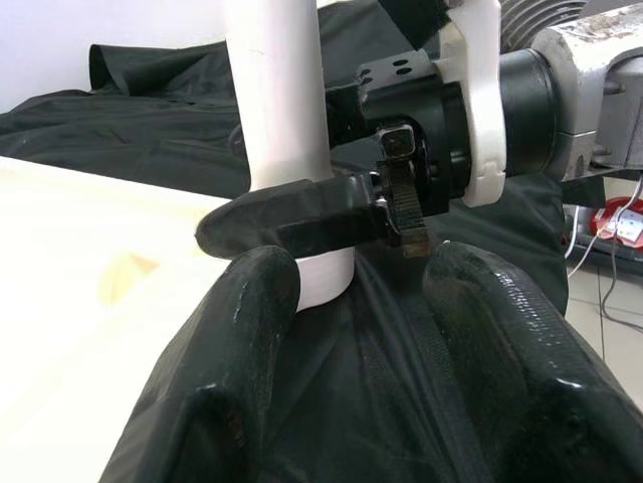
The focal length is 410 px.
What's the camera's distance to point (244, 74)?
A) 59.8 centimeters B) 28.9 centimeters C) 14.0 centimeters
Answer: C)
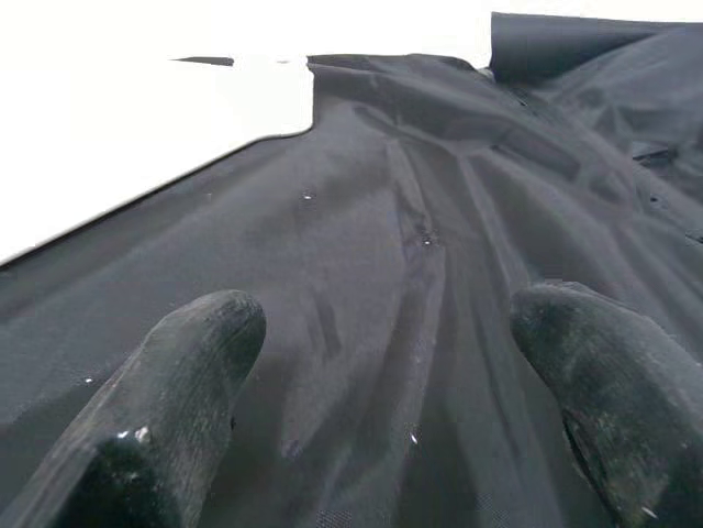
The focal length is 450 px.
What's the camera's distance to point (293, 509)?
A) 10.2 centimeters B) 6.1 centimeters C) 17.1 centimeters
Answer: A)
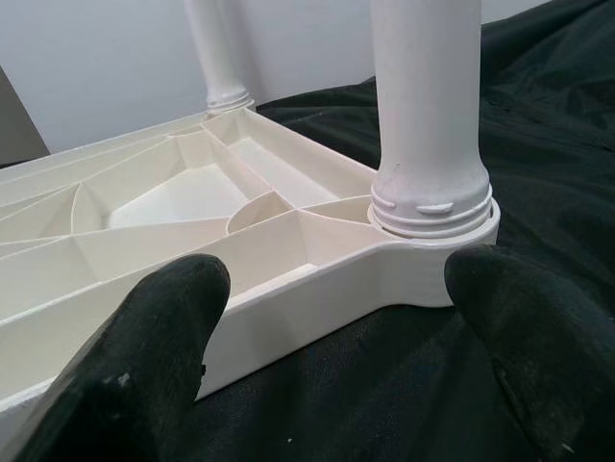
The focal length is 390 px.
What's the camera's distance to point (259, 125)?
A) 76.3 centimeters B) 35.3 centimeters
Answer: B)
